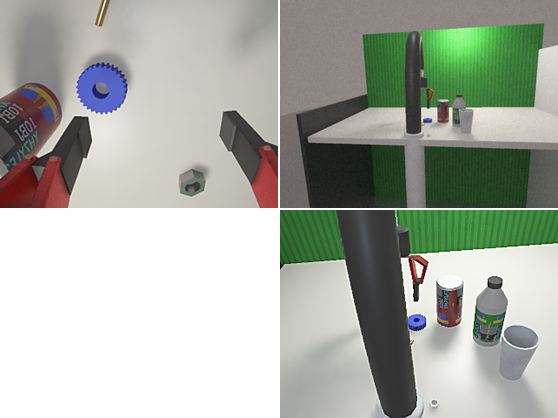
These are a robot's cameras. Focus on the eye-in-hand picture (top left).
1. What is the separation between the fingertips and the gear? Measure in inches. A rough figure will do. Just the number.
3
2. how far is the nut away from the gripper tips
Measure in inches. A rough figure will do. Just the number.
6
